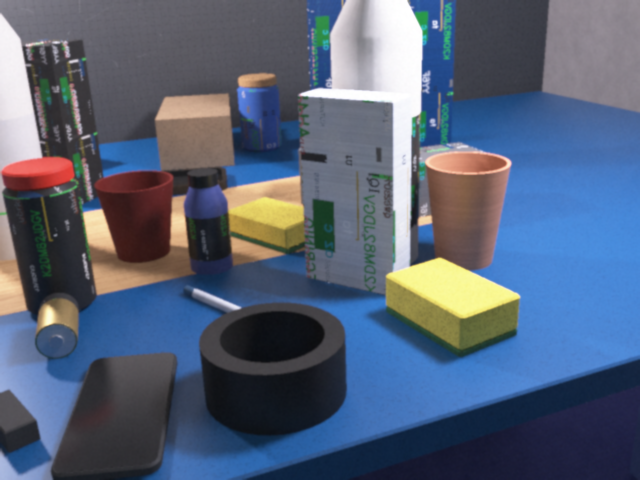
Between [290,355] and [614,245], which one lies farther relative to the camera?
[614,245]

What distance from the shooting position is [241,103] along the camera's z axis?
118.0 centimetres

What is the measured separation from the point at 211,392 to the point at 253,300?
188 millimetres

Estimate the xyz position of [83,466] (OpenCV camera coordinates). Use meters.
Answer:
(-0.148, 0.142, 0.440)

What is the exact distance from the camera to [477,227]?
0.692 meters

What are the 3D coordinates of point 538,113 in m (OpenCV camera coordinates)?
(0.441, -0.256, 1.418)

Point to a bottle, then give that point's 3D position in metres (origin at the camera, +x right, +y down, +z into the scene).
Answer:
[207,223], at (-0.114, -0.017, 0.708)

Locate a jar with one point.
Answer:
(259,112)

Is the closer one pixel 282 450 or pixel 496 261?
pixel 282 450

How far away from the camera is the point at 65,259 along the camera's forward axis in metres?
0.629

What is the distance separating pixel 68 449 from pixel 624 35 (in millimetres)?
3526

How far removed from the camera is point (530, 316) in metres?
0.620

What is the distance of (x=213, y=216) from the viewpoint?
27.87 inches

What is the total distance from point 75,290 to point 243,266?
0.177 metres

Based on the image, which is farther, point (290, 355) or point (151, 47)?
point (151, 47)

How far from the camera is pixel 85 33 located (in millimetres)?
1237

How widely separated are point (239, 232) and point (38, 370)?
12.04 inches

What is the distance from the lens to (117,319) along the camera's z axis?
2.109 feet

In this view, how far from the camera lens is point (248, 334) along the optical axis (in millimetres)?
542
